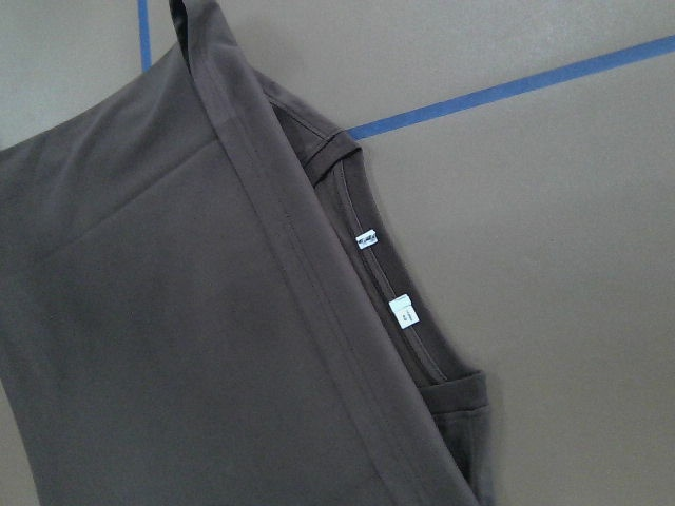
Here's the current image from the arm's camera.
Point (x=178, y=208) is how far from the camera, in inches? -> about 14.4 in
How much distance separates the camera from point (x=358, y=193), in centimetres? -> about 33.4 cm
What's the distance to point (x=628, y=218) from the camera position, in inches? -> about 11.1 in
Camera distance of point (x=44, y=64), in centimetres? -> about 45.7 cm
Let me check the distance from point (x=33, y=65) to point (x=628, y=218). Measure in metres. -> about 0.517 m
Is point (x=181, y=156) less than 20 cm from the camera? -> no
